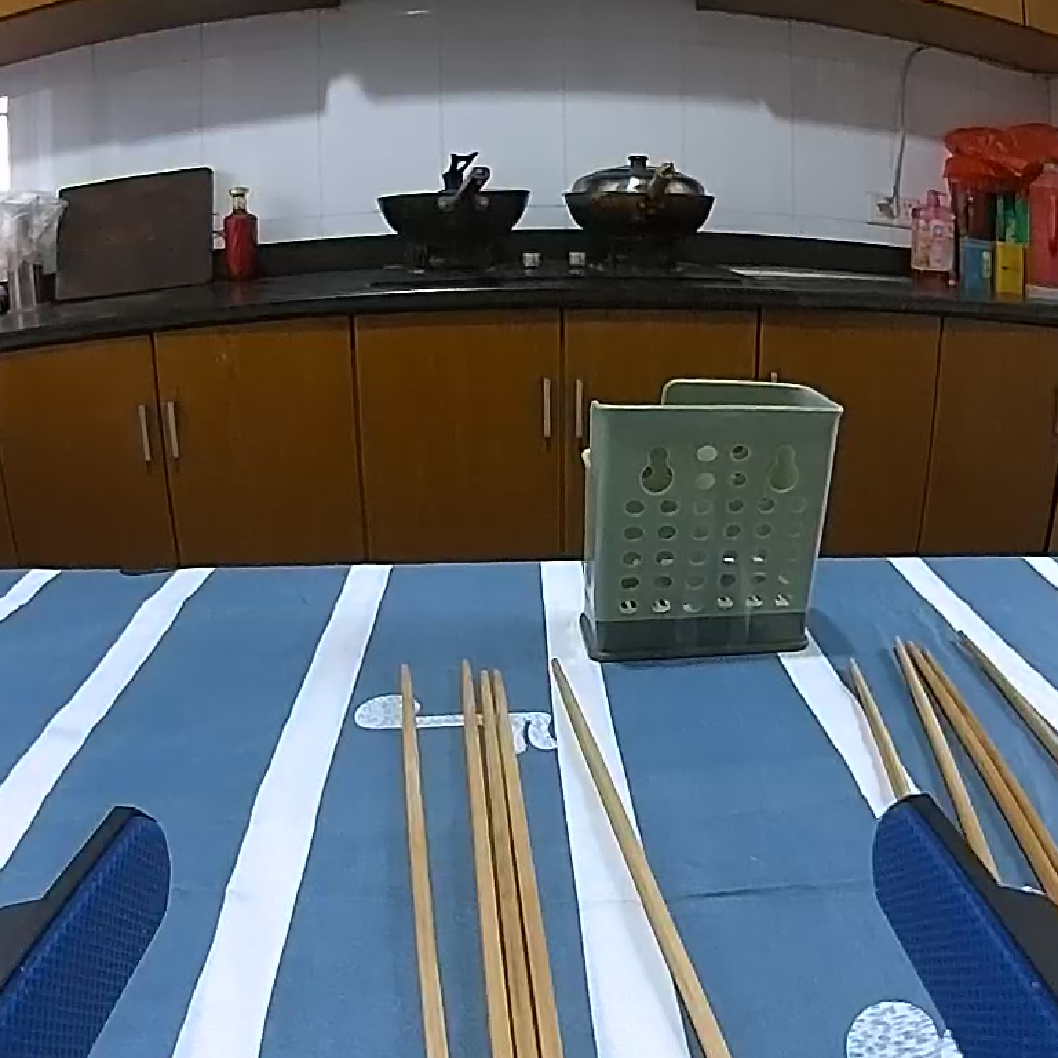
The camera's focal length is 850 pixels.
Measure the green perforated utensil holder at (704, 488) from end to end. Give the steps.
Physical size ≈ 15.6 cm
Opposite edges: (708, 654), (715, 380)
Size in the image = √((715 - 708)² + (654 - 380)²) = 274 px
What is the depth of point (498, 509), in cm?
161.8
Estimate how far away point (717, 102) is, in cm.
187.4
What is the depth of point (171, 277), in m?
1.854
